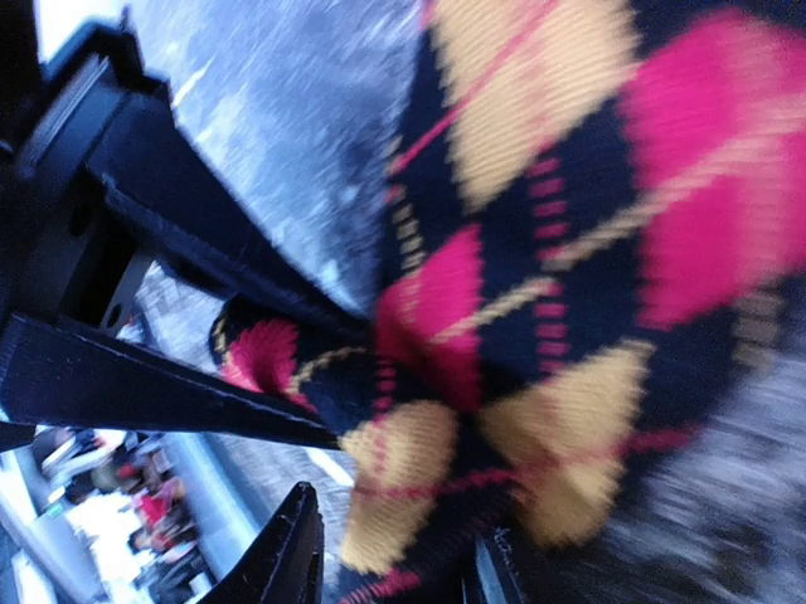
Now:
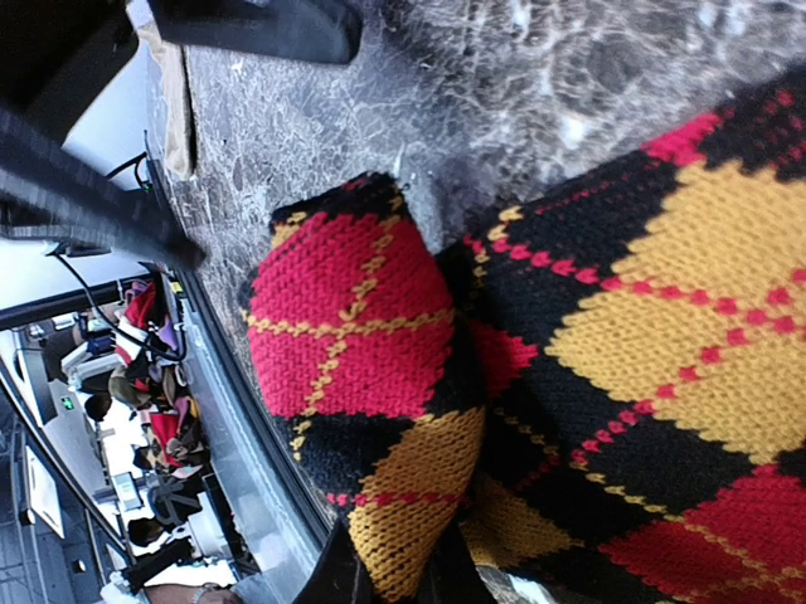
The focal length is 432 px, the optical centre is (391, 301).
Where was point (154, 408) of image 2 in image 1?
[144, 490]
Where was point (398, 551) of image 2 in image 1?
moved
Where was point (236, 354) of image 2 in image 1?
hidden
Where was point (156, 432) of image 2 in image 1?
[148, 512]
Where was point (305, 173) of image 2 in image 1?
hidden
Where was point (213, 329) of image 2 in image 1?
hidden
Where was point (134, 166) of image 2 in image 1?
hidden
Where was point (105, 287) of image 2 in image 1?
hidden
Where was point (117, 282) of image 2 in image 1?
hidden
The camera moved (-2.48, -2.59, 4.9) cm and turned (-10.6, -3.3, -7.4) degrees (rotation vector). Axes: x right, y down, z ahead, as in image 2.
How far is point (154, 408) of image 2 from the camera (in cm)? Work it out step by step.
Same point in image 1: (144, 490)
Lens distortion: too large to triangulate
Depth ~ 62.7 cm
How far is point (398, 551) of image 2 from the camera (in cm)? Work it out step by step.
Same point in image 1: it moved, so can't triangulate
Depth ~ 6.0 cm
